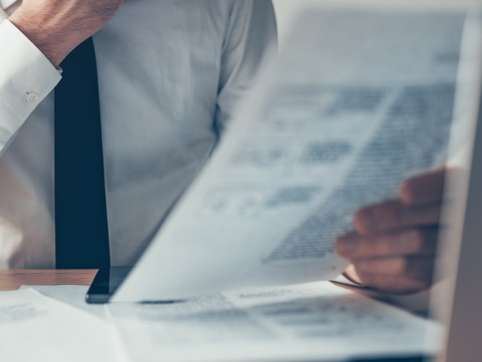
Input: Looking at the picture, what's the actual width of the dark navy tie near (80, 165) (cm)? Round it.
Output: Around 7 cm across.
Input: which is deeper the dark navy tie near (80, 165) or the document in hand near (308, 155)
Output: I think the dark navy tie.
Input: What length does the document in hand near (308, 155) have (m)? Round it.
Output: Somewhere around 0.31 m.
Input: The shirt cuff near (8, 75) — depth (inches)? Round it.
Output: The shirt cuff near (8, 75) sits about 28 in away.
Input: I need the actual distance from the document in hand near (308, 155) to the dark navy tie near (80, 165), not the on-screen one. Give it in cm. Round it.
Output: It's about 45 cm.
